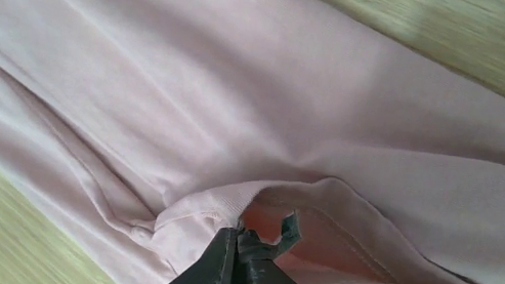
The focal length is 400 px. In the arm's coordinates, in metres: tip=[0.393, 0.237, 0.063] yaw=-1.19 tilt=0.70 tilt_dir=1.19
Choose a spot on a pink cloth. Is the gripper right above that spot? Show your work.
Pink cloth: at (155, 86)
Going straight down, the gripper lands at: (279, 201)
Offset right in the picture ≈ -0.075 m
Offset up in the picture ≈ 0.042 m
Picture right, in the arm's axes = (cos(yaw), sin(yaw)) = (cos(-1.19), sin(-1.19)) = (0.372, -0.928)
Picture up, in the arm's axes = (-sin(yaw), cos(yaw)) = (0.928, 0.372)
Move = offset right × picture right + offset up × picture up = -0.075 × (0.372, -0.928) + 0.042 × (0.928, 0.372) = (0.011, 0.085) m
Goal = tip + move = (0.393, 0.237) + (0.011, 0.085) = (0.404, 0.322) m
Length of the move = √(0.011² + 0.085²) = 0.086 m
Lined up (within 0.02 m)? 0.086 ≥ 0.02, so no
